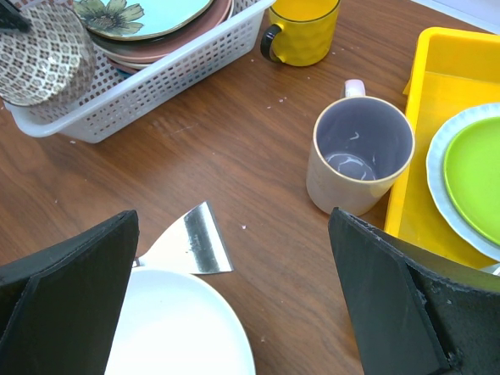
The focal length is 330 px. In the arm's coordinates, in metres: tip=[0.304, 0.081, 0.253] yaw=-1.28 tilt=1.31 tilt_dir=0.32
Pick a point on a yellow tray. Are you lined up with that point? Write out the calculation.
Yellow tray: pixel (455, 73)
Going straight down, the gripper lands at: (262, 283)
Offset right in the picture ~ 0.255 m
Offset up in the picture ~ 0.247 m
Picture right, in the arm's axes = (cos(yaw), sin(yaw)) = (cos(-1.28), sin(-1.28)) = (0.287, -0.958)
Picture up, in the arm's axes = (-sin(yaw), cos(yaw)) = (0.958, 0.287)
Move = offset right * picture right + offset up * picture up = 0.255 * (0.287, -0.958) + 0.247 * (0.958, 0.287) = (0.310, -0.173) m
Target = tip + move = (0.304, 0.081) + (0.310, -0.173) = (0.614, -0.092) m
Distance to move = sqrt(0.310**2 + (-0.173)**2) = 0.355 m
Lined up (within 0.02 m)? 0.355 >= 0.02, so no
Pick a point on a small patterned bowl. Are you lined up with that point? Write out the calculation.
Small patterned bowl: pixel (43, 65)
Going straight down, the gripper lands at: (262, 283)
Offset right in the picture ~ -0.214 m
Offset up in the picture ~ 0.204 m
Picture right, in the arm's axes = (cos(yaw), sin(yaw)) = (cos(-1.28), sin(-1.28)) = (0.287, -0.958)
Picture up, in the arm's axes = (-sin(yaw), cos(yaw)) = (0.958, 0.287)
Move = offset right * picture right + offset up * picture up = -0.214 * (0.287, -0.958) + 0.204 * (0.958, 0.287) = (0.134, 0.264) m
Target = tip + move = (0.304, 0.081) + (0.134, 0.264) = (0.438, 0.345) m
Distance to move = sqrt(0.134**2 + 0.264**2) = 0.296 m
Lined up (within 0.02 m)? 0.296 >= 0.02, so no
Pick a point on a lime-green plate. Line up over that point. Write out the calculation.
Lime-green plate: pixel (472, 153)
Going straight down, the gripper lands at: (262, 283)
Offset right in the picture ~ 0.232 m
Offset up in the picture ~ 0.124 m
Picture right, in the arm's axes = (cos(yaw), sin(yaw)) = (cos(-1.28), sin(-1.28)) = (0.287, -0.958)
Picture up, in the arm's axes = (-sin(yaw), cos(yaw)) = (0.958, 0.287)
Move = offset right * picture right + offset up * picture up = 0.232 * (0.287, -0.958) + 0.124 * (0.958, 0.287) = (0.185, -0.187) m
Target = tip + move = (0.304, 0.081) + (0.185, -0.187) = (0.489, -0.106) m
Distance to move = sqrt(0.185**2 + (-0.187)**2) = 0.263 m
Lined up before moving (within 0.02 m)? 0.263 >= 0.02, so no
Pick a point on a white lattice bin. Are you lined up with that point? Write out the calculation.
White lattice bin: pixel (114, 101)
Going straight down, the gripper lands at: (262, 283)
Offset right in the picture ~ -0.158 m
Offset up in the picture ~ 0.193 m
Picture right, in the arm's axes = (cos(yaw), sin(yaw)) = (cos(-1.28), sin(-1.28)) = (0.287, -0.958)
Picture up, in the arm's axes = (-sin(yaw), cos(yaw)) = (0.958, 0.287)
Move = offset right * picture right + offset up * picture up = -0.158 * (0.287, -0.958) + 0.193 * (0.958, 0.287) = (0.140, 0.207) m
Target = tip + move = (0.304, 0.081) + (0.140, 0.207) = (0.444, 0.288) m
Distance to move = sqrt(0.140**2 + 0.207**2) = 0.250 m
Lined up (within 0.02 m)? 0.250 >= 0.02, so no
